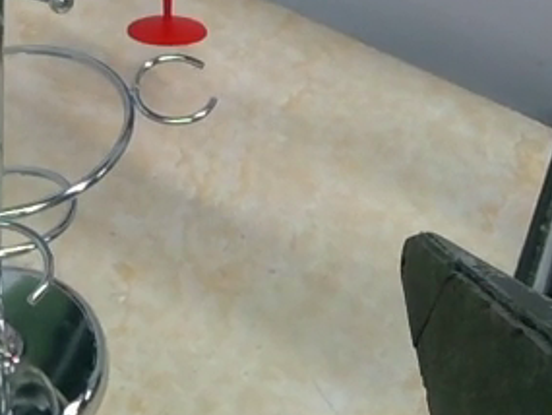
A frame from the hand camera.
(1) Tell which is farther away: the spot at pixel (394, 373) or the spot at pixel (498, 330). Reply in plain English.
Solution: Probably the spot at pixel (394, 373).
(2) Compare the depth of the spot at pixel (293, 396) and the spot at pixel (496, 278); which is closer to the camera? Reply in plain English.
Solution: The spot at pixel (496, 278) is closest.
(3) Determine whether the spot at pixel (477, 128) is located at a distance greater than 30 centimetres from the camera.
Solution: yep
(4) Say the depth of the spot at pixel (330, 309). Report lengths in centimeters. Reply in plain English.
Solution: Approximately 61.7 centimetres.
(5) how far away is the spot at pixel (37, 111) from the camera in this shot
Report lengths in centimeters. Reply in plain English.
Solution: I'd say 68.2 centimetres.
